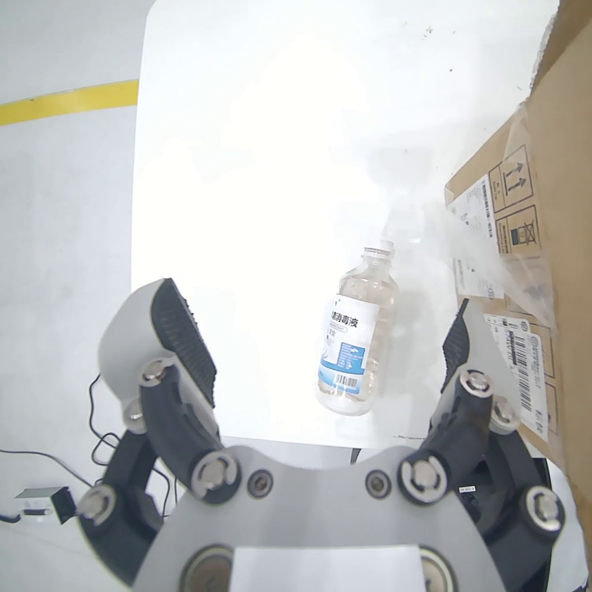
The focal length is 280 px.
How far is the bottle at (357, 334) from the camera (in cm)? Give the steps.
Real size ≈ 17.5 cm
Opposite edges: (341, 413), (377, 243)
Apparent size = √((377 - 341)² + (413 - 243)²) = 174 px
Distance = focal length · real size / apparent size = 280 · 17.5 / 174 = 28.2 cm
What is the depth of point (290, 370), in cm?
34.2
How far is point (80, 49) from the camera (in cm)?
103.6
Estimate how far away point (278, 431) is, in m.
0.34
